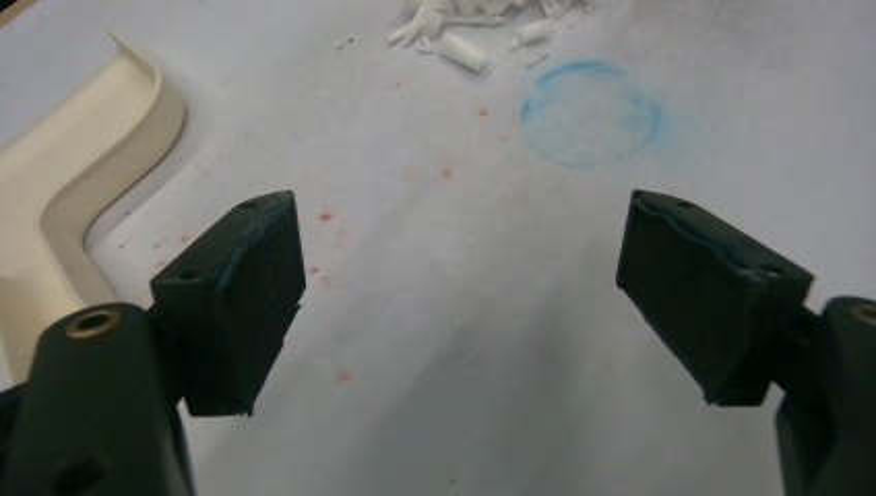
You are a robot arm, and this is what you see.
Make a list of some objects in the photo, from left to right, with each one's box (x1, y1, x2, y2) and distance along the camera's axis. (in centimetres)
cream plastic tray: [0, 35, 184, 382]; 21.1 cm
white plastic scrap: [415, 35, 436, 54]; 19.3 cm
white plastic scrap: [424, 12, 446, 41]; 19.7 cm
white plastic scrap: [438, 33, 488, 72]; 18.5 cm
white plastic scrap: [446, 14, 506, 27]; 19.1 cm
white plastic scrap: [510, 19, 556, 50]; 18.0 cm

